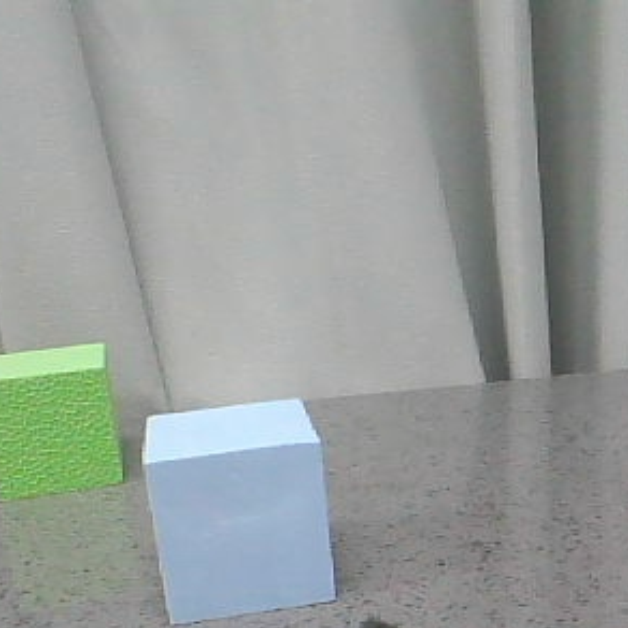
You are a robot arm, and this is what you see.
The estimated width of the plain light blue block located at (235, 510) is 2.4 in.
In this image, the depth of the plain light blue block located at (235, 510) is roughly 14.2 in.
